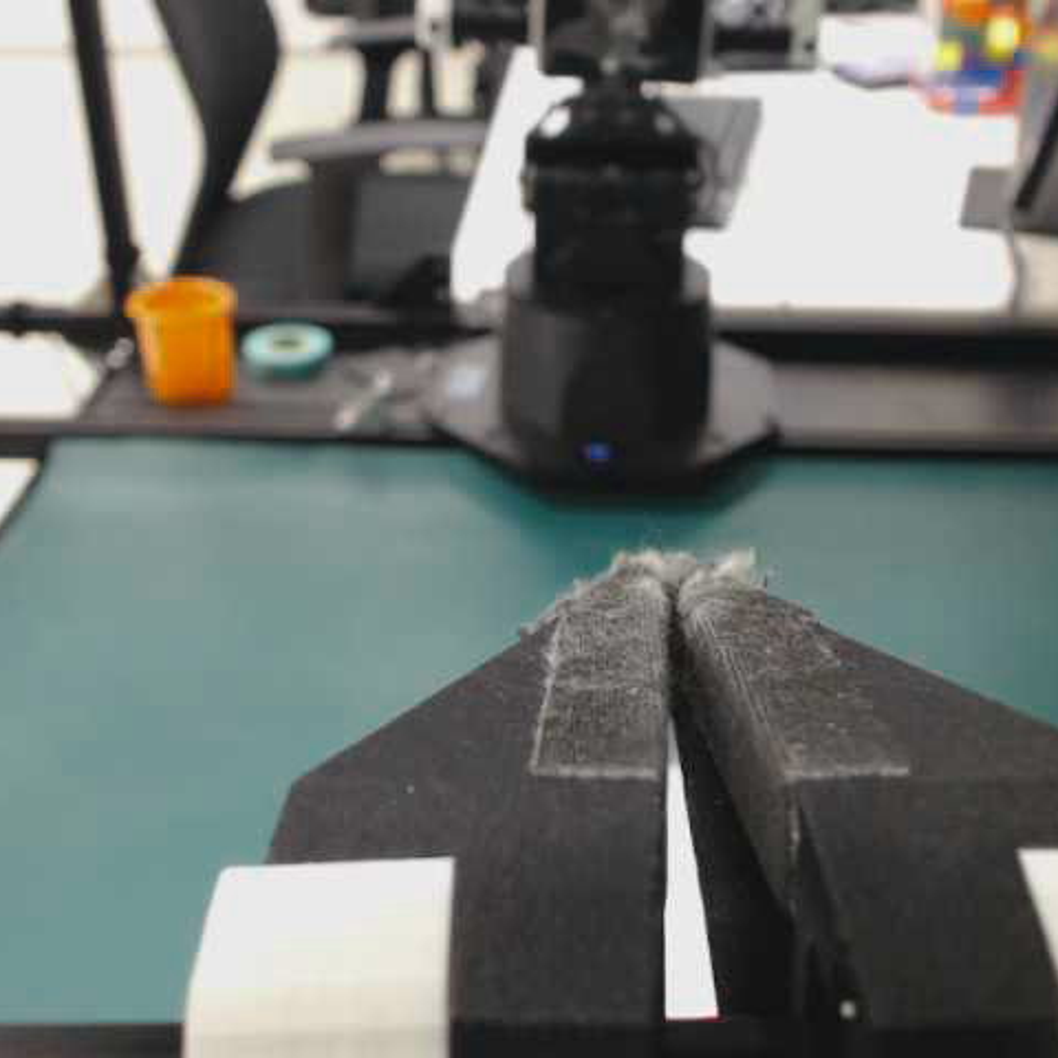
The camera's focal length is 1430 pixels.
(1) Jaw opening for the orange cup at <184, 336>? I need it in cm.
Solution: Something like 6 cm.
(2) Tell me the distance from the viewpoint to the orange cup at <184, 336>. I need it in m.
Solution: Around 0.83 m.
